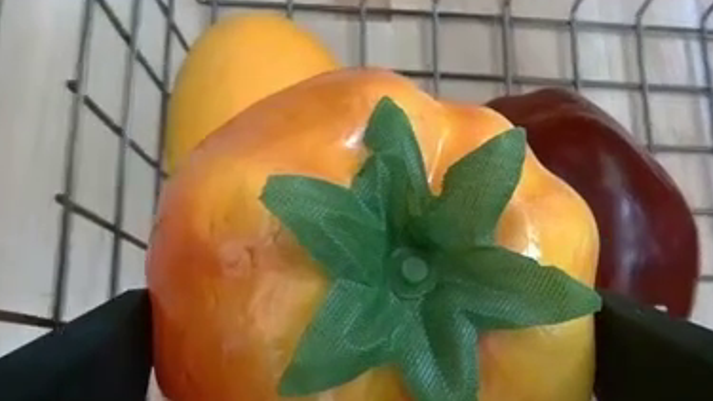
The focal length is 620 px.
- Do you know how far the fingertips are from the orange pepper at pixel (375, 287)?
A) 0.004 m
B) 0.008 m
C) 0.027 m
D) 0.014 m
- C
